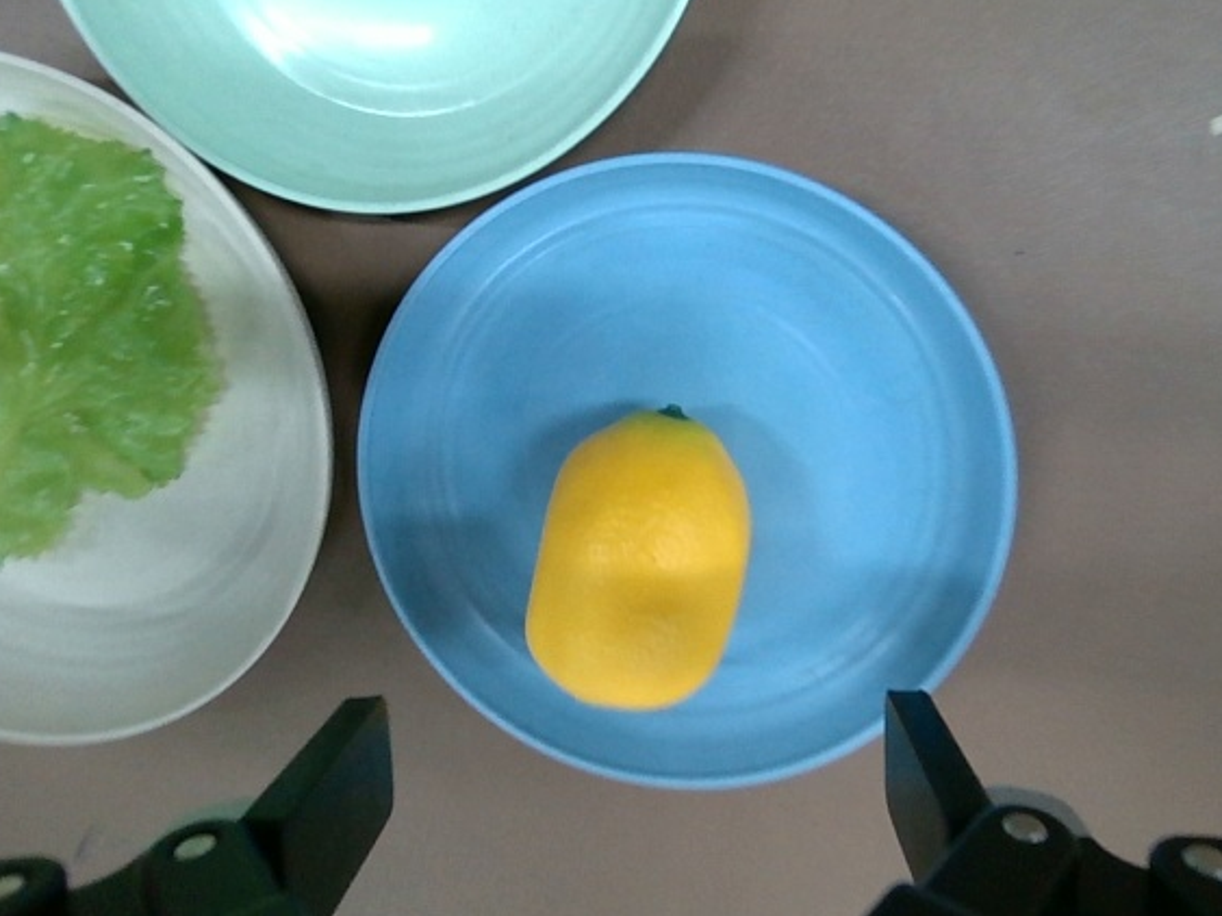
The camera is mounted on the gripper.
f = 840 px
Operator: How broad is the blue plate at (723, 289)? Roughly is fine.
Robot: 8 inches.
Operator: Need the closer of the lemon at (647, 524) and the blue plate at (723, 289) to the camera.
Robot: The lemon.
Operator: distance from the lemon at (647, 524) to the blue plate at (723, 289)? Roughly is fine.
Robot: 3 inches.
